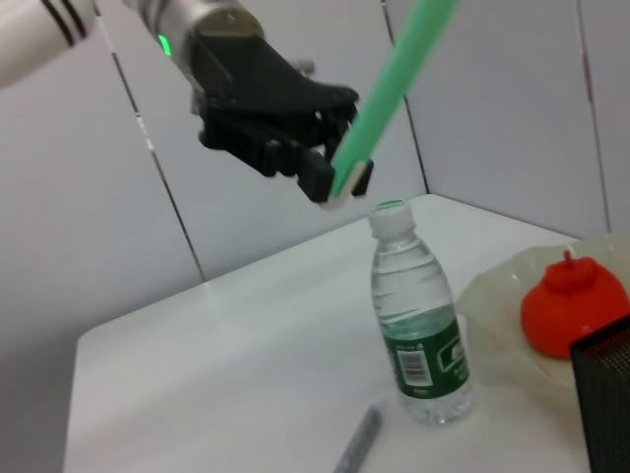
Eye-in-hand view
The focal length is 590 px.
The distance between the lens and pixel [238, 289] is 86.3 cm.
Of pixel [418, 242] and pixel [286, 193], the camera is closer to pixel [418, 242].
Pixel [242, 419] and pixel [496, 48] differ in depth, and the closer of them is pixel [242, 419].
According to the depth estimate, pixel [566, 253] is 50.2 cm from the camera.
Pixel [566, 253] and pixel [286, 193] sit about 52.8 cm from each other.
